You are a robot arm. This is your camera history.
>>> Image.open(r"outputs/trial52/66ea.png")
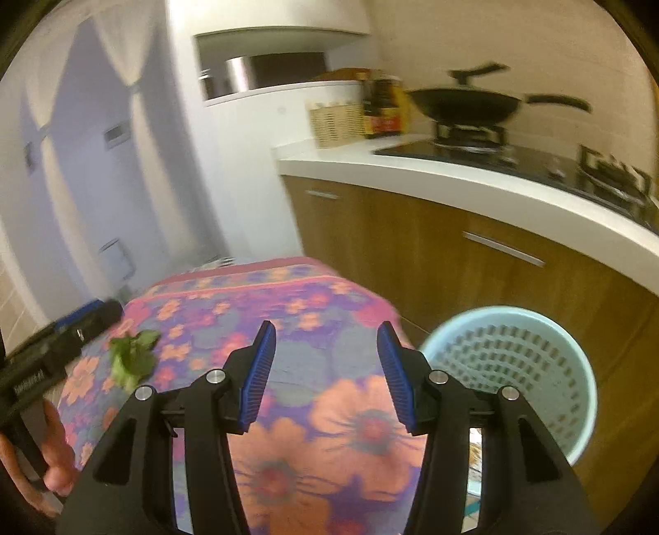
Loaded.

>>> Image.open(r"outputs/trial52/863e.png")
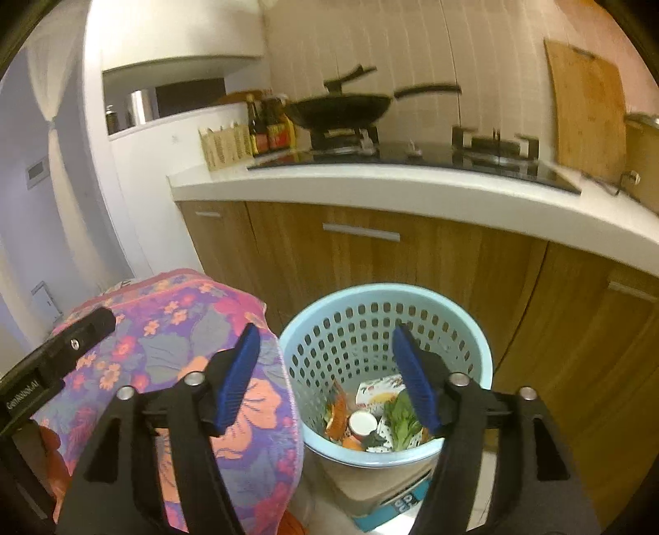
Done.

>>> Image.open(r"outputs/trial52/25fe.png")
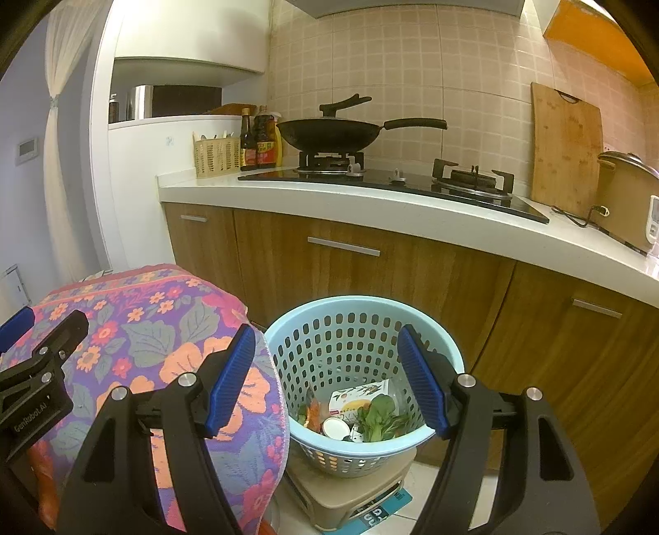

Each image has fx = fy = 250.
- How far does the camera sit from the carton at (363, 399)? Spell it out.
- Three hundred eighty millimetres.
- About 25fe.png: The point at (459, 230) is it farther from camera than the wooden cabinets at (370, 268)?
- No.
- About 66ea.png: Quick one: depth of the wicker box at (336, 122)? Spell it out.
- Seven hundred thirty-seven millimetres.
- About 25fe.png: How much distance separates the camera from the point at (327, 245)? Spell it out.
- Four hundred sixty millimetres.
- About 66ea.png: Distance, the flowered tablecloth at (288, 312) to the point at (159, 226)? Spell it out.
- Eight hundred sixty-eight millimetres.
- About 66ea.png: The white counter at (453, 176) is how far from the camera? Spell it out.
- Three hundred thirty-five millimetres.
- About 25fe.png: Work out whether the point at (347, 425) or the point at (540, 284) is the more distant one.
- The point at (347, 425).
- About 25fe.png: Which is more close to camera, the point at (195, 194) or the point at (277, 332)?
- The point at (277, 332).
